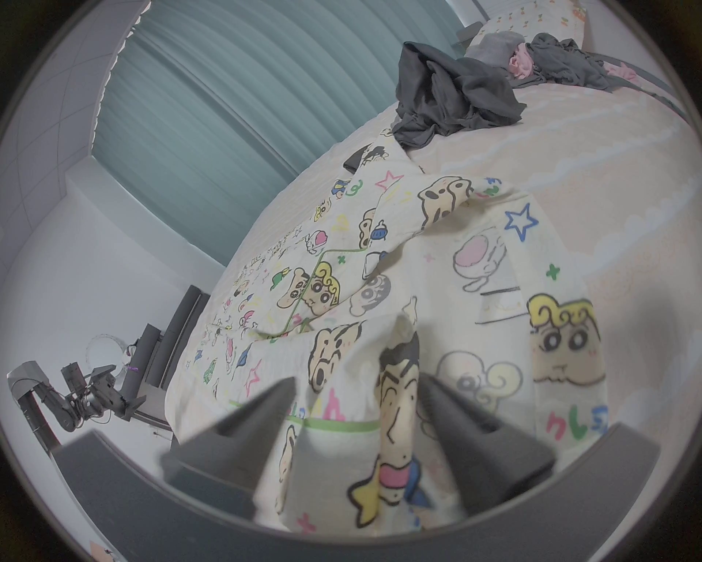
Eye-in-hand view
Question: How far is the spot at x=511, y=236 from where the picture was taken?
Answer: 8.5 cm

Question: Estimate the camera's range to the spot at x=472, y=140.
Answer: 17.3 cm

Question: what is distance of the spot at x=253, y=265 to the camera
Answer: 45.9 cm

